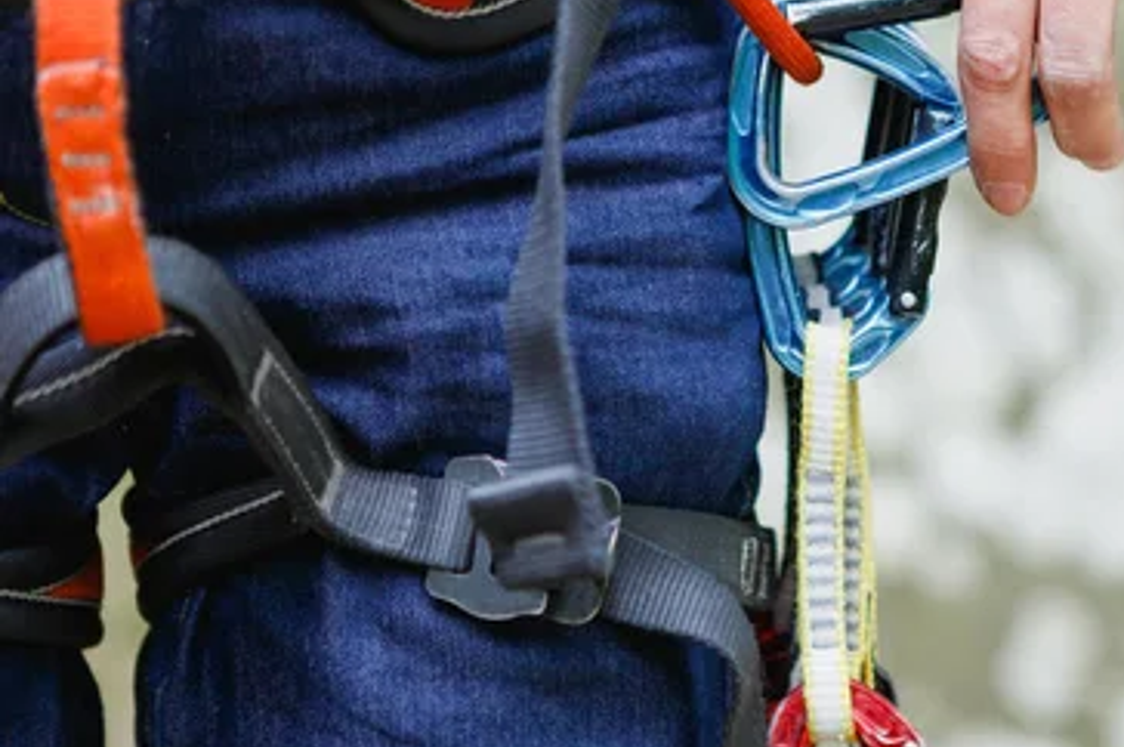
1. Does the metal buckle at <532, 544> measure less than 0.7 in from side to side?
No.
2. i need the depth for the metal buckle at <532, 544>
33.0 in.
